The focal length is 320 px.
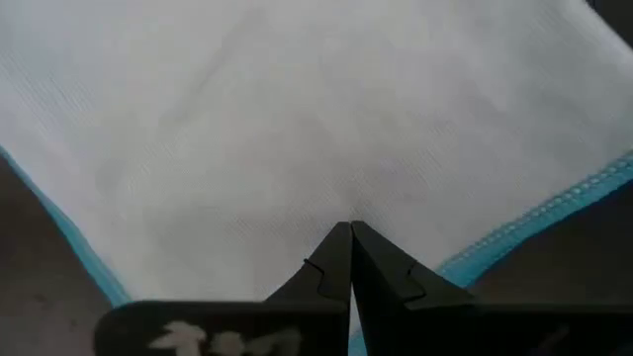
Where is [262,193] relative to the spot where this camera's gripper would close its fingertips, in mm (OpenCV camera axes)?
(-31, -14, 7)

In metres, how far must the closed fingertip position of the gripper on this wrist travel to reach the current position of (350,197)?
0.014

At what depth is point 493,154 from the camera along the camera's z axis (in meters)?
0.110

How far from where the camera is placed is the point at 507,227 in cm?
11.2

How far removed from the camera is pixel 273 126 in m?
0.114

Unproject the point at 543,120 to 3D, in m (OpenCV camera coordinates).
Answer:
(0.077, -0.020, 0.108)

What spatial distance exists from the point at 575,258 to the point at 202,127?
0.464 ft

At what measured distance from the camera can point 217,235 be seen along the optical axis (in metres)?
0.119

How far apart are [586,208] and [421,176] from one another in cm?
5.9

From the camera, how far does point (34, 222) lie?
121 millimetres

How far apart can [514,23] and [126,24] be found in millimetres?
134

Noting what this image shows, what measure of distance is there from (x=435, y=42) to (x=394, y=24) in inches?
0.60

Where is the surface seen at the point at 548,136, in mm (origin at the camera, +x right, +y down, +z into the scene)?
(78, -15, 108)

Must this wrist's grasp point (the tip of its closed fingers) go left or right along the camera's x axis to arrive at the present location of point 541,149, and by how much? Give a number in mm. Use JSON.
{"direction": "right", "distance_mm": 66}

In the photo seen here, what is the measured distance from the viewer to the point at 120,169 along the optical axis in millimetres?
118

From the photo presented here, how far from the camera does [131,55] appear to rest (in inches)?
4.50

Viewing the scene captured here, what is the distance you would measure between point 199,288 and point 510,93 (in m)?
0.132

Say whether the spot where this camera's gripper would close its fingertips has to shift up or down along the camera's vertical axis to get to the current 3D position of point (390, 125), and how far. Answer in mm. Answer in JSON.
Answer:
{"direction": "up", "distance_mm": 38}

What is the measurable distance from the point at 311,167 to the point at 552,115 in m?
0.084

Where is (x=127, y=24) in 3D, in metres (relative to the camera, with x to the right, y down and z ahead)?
(-0.068, -0.056, 0.113)

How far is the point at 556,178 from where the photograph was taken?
0.359ft

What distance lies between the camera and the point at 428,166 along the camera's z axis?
112 millimetres
